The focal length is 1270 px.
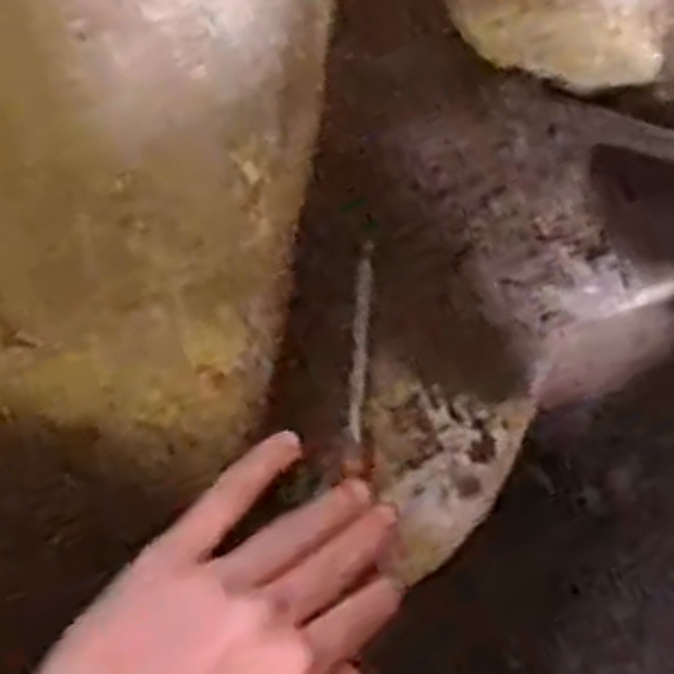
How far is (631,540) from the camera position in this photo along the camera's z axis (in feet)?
2.250

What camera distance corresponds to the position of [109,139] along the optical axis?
1.541ft

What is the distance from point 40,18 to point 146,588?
20.6 centimetres

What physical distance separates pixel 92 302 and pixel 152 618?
0.412 ft

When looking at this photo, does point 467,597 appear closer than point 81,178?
No

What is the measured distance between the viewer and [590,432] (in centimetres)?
69.4

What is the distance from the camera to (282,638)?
0.444m

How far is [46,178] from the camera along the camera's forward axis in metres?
0.476

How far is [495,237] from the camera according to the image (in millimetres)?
628

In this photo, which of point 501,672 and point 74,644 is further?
point 501,672

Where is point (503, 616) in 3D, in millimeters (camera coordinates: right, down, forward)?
(87, 144, 681)

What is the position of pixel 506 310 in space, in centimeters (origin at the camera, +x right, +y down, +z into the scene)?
(8.3, -1.3, 62.7)

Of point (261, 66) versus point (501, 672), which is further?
point (501, 672)

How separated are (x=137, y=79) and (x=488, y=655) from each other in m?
0.369

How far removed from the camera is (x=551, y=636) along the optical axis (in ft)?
2.218

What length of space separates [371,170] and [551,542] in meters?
0.228

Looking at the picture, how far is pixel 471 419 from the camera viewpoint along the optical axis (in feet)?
1.926

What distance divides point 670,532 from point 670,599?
3.4cm

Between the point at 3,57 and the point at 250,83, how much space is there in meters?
0.090

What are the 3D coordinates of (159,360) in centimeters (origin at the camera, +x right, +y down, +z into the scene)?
(-7.2, 0.9, 51.9)

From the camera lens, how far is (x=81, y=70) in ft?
1.502
